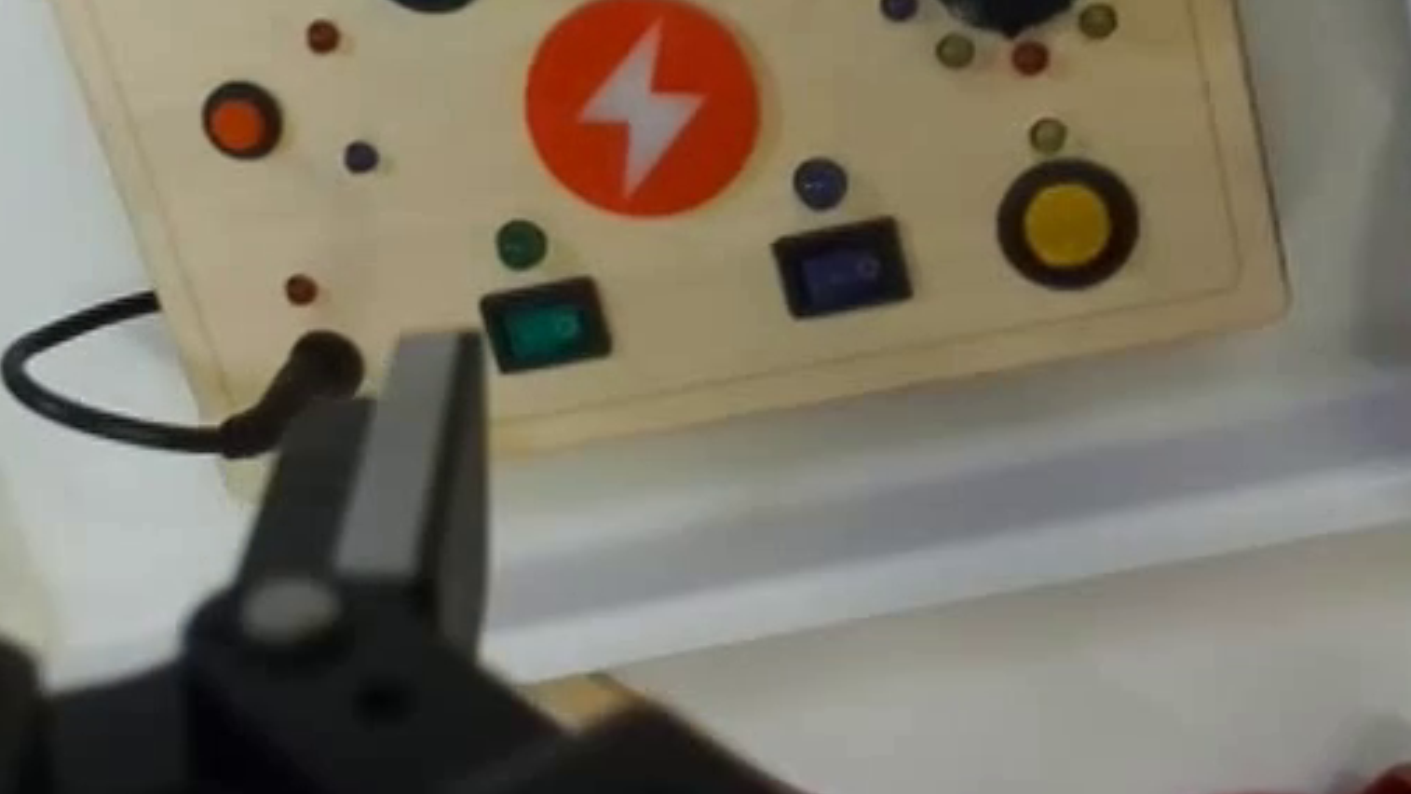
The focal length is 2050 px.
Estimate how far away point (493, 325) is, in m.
0.362
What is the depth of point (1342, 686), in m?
0.391
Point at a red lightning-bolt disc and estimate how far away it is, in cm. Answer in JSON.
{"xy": [641, 107], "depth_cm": 34.4}
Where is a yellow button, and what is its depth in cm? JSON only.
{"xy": [1065, 225], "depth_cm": 33.8}
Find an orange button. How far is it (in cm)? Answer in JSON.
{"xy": [238, 121], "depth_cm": 35.4}
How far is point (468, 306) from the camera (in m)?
0.363
